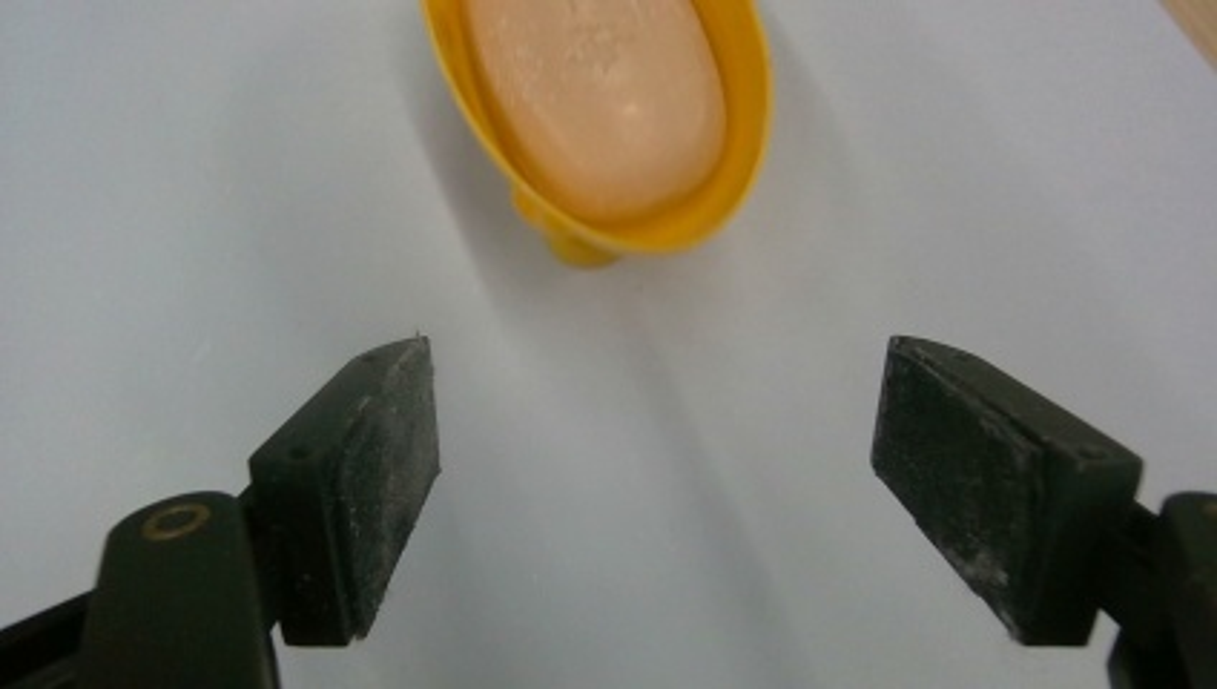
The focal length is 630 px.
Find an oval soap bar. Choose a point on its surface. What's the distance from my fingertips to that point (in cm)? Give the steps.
Where the fingertips would meet: at (656, 380), depth ≈ 11.2 cm
Oval soap bar: at (601, 78), depth ≈ 15.3 cm
Ahead = object depth - fingertip depth = 15.3 - 11.2 = 4.1 cm
Right of the fingertips ≈ -1.0 cm
Down from the fingertips ≈ -7.2 cm
Total distance = √(ahead² + right² + down²) = √(4.1² + (-1.0)² + (-7.2)²) = 8.3 cm
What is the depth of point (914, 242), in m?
0.19
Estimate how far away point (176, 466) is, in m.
0.18
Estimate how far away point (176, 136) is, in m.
0.20
